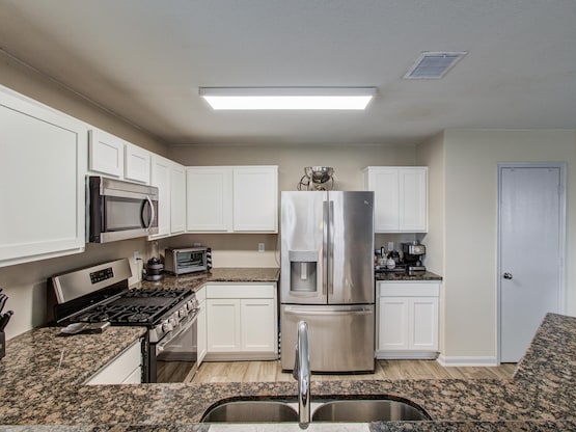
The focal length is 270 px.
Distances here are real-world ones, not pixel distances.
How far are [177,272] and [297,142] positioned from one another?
2.18 m

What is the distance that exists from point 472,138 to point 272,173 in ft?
7.51

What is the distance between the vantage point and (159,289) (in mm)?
2601

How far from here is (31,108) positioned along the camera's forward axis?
1337mm

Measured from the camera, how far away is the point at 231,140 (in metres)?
3.49

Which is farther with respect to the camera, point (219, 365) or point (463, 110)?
point (219, 365)

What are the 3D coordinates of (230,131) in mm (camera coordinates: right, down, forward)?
(-640, -956, 3078)

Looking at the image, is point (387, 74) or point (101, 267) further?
point (101, 267)

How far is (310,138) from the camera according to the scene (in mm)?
3370

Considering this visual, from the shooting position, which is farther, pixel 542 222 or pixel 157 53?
pixel 542 222

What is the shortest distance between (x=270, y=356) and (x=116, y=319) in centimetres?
176

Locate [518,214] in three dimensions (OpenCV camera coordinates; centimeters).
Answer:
(254, -2, 288)

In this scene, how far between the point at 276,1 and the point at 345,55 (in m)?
0.54

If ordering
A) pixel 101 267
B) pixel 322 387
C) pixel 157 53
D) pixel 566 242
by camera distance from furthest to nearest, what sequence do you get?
pixel 566 242, pixel 101 267, pixel 157 53, pixel 322 387

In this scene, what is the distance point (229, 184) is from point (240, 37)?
2058 mm

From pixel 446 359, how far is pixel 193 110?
143 inches

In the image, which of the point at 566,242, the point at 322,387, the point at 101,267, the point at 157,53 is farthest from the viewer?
the point at 566,242

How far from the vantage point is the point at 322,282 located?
2.82 meters

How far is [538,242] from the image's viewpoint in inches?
112

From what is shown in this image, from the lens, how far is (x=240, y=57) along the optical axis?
1598mm

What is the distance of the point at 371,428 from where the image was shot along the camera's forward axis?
0.68 meters

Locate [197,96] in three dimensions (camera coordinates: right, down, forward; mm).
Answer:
(-705, -941, 2146)

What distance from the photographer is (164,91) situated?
6.84 ft
